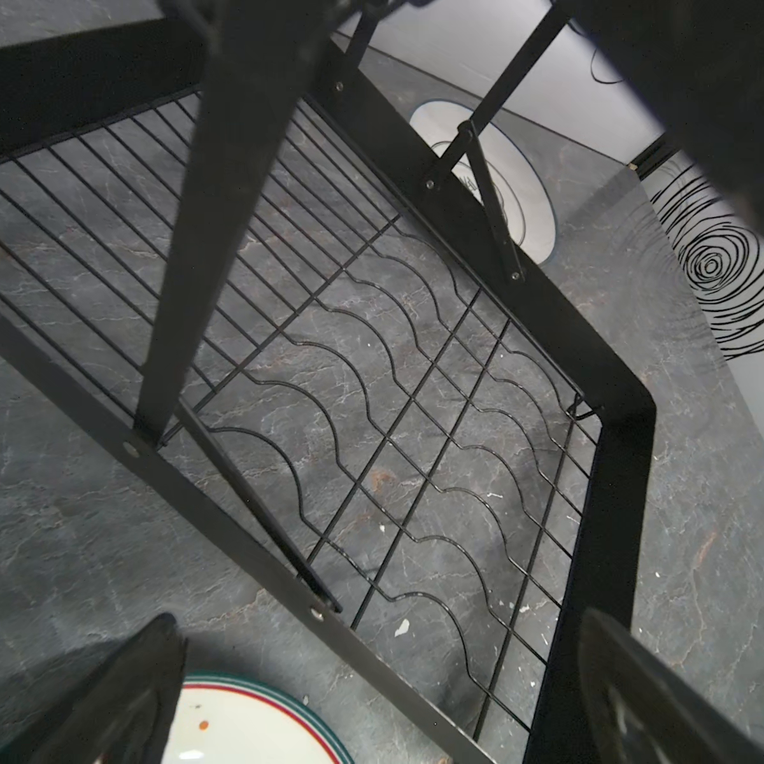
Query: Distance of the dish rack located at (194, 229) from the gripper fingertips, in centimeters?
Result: 8.5 cm.
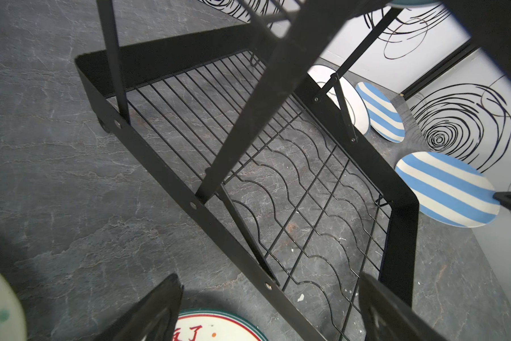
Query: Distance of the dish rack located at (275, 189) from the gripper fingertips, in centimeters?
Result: 18.9 cm.
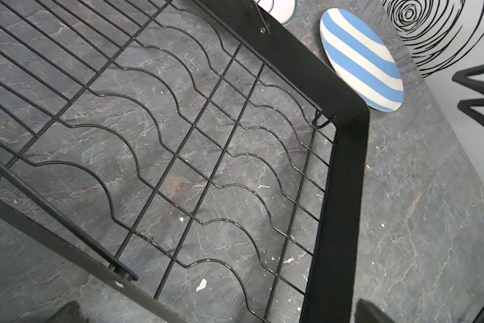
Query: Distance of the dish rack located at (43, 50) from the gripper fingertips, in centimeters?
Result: 24.7 cm.
